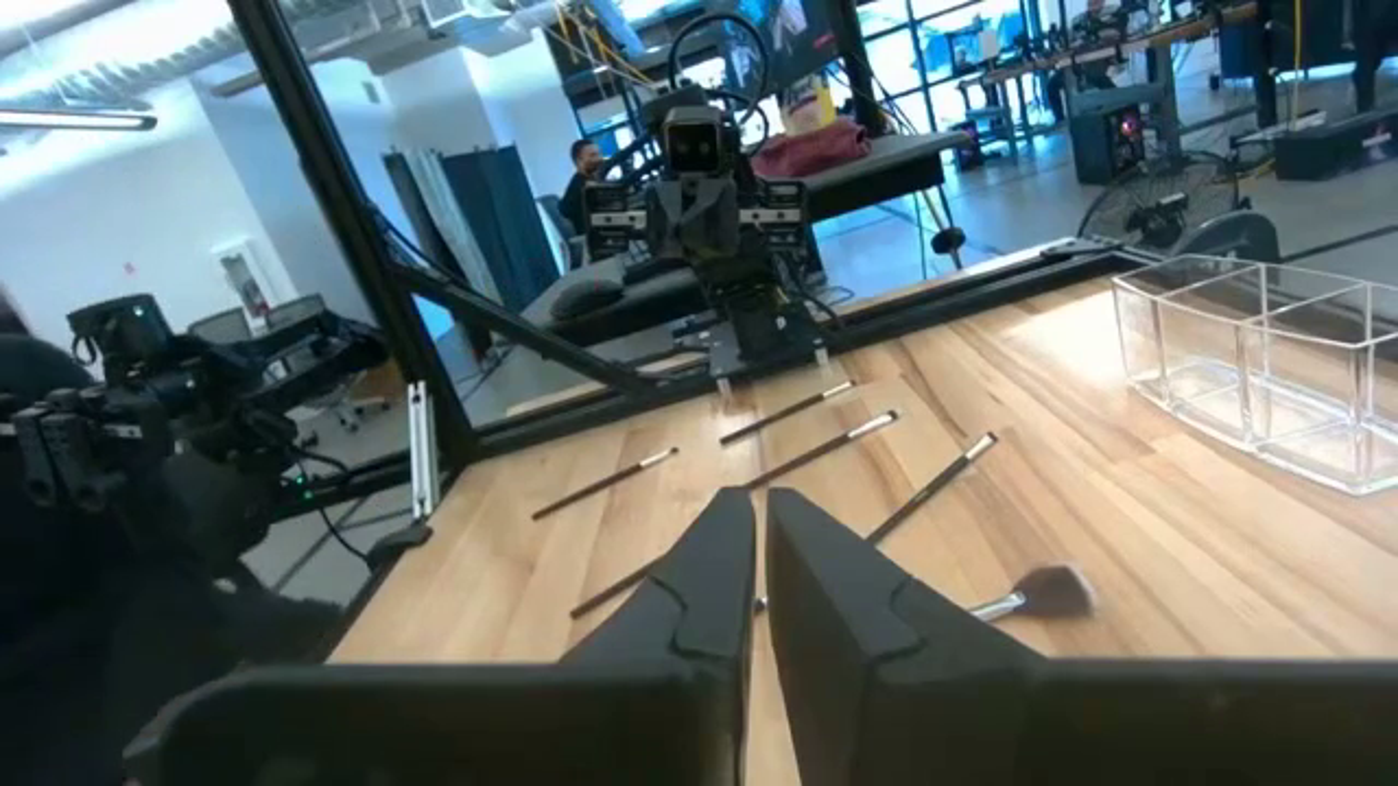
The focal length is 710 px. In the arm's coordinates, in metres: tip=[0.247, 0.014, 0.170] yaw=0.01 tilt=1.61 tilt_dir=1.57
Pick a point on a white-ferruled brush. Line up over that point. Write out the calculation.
White-ferruled brush: at (1051, 597)
Spot straight below the gripper: below the picture
Error right in the picture ~ 0.110 m
Error up in the picture ~ 0.192 m
Picture right, in the arm's axes = (cos(yaw), sin(yaw)) = (cos(0.01), sin(0.01)) = (1.000, 0.010)
Picture up, in the arm's axes = (-sin(yaw), cos(yaw)) = (-0.010, 1.000)
Move = error right * picture right + error up * picture up = 0.110 * (1.000, 0.010) + 0.192 * (-0.010, 1.000) = (0.108, 0.193) m
Target = tip + move = (0.247, 0.014) + (0.108, 0.193) = (0.355, 0.207) m
Length of the move = sqrt(0.108**2 + 0.193**2) = 0.221 m
Lined up before moving (within 0.02 m)? 0.221 >= 0.02, so no
